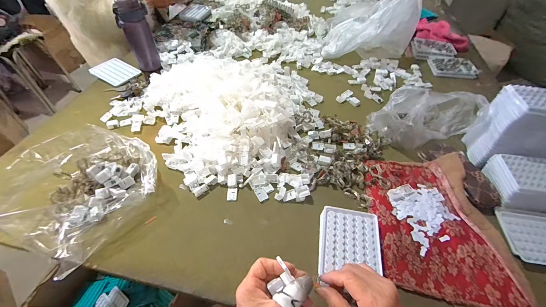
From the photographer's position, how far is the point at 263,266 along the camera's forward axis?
1.037 feet

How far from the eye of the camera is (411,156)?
0.598m

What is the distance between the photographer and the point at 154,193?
0.504 meters

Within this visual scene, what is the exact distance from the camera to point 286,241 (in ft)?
1.460

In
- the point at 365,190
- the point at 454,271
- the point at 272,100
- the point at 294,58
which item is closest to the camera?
the point at 454,271

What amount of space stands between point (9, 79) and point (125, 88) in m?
1.815

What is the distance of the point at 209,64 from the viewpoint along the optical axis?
0.666 meters

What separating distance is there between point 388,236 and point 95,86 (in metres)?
0.855

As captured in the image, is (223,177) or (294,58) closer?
(223,177)

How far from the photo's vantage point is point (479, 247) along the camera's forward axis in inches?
16.95

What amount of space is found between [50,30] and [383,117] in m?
2.723

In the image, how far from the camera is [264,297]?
11.25 inches

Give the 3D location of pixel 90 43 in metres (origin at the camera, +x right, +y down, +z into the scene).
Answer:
(-0.775, -0.466, 1.062)

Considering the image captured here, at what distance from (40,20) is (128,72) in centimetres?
205.8

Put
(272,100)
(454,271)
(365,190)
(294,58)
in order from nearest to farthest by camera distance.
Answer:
(454,271)
(365,190)
(272,100)
(294,58)

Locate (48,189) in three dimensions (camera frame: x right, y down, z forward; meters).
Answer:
(-0.416, 0.066, 0.465)

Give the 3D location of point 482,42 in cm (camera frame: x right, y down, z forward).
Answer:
(127.2, -67.1, 151.9)

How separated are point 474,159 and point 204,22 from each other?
40.42 inches

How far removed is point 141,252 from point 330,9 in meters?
1.252

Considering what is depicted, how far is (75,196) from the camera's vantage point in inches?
18.91

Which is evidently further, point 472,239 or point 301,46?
point 301,46

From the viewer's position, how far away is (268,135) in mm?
564

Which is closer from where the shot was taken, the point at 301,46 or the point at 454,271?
the point at 454,271
